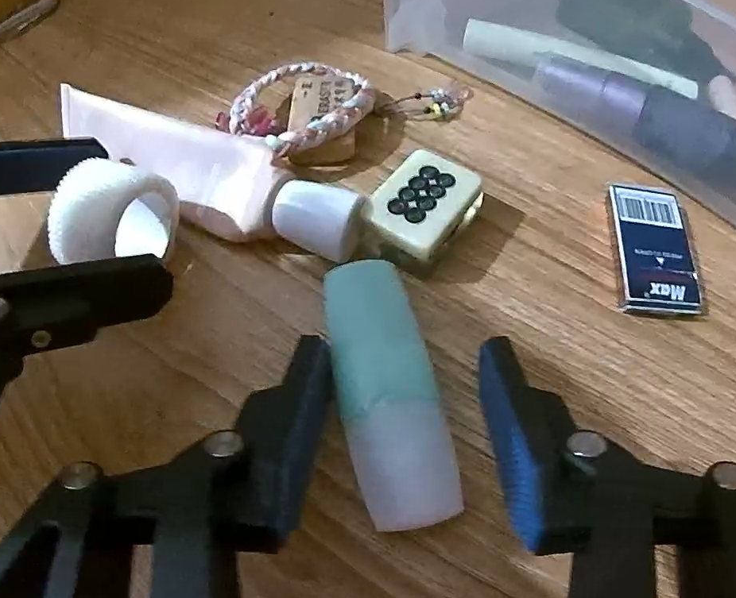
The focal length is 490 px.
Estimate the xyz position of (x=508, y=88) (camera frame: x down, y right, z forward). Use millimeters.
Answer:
(-87, 58, 184)

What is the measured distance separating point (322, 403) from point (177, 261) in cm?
7.7

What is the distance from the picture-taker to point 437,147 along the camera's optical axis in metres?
0.174

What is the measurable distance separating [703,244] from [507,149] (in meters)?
0.082

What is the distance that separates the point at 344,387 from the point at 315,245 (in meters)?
0.043

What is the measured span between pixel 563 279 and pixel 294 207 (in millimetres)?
84

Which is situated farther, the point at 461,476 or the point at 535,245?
the point at 535,245

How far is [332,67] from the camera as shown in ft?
0.627

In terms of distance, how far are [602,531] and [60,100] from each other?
286mm

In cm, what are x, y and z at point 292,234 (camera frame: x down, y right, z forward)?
(-1.8, -2.2, 14.1)

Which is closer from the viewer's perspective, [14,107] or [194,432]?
[194,432]

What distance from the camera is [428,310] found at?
14.1 cm

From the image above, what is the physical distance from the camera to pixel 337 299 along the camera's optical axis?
13.1 centimetres

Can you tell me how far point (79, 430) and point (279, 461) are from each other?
8.5 cm

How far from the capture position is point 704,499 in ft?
0.207

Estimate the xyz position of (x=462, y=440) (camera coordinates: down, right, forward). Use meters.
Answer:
(0.037, 0.024, 0.121)

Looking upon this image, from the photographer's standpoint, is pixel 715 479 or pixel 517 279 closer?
pixel 715 479

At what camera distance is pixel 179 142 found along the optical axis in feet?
0.499

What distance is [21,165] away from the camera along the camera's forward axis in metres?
0.130

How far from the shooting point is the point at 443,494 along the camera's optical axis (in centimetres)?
10.3

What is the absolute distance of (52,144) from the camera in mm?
135

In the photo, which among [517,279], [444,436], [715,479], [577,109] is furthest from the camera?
[577,109]

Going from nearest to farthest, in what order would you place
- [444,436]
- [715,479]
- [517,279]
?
[715,479], [444,436], [517,279]
